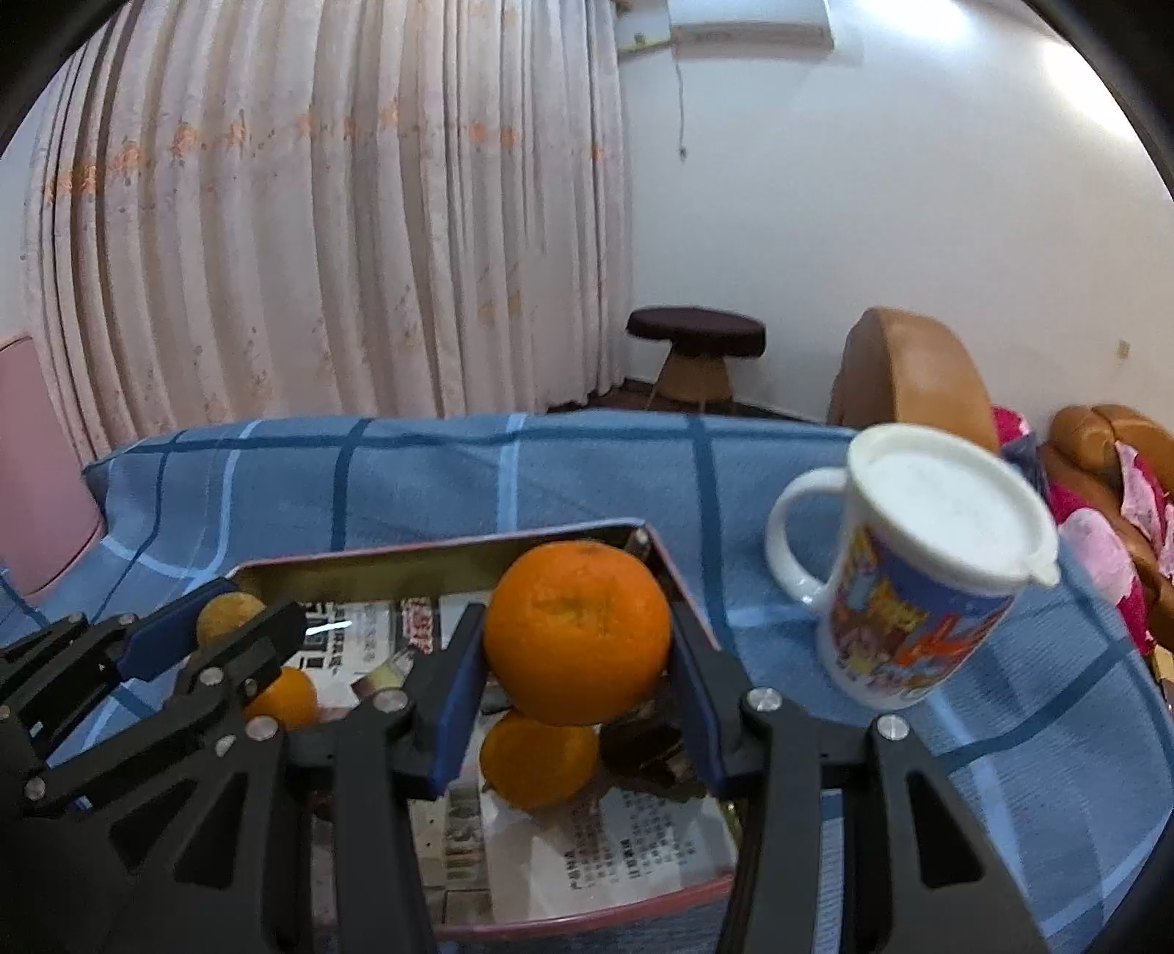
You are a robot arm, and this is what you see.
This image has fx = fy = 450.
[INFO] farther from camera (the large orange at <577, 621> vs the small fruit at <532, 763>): the small fruit
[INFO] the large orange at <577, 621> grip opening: 4.3 cm
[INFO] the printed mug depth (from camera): 10.8 cm
